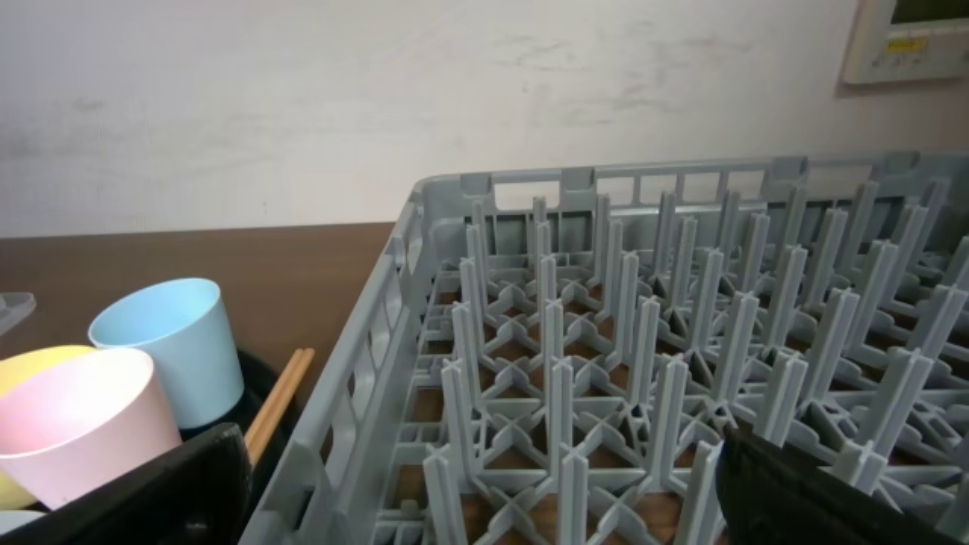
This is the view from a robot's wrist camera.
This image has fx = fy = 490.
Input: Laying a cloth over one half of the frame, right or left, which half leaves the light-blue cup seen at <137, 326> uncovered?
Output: right
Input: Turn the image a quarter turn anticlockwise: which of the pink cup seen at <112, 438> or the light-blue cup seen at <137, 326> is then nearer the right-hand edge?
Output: the pink cup
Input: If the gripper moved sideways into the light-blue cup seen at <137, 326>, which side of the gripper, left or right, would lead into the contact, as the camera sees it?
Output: left
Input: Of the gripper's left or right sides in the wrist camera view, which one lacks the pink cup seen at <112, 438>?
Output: right
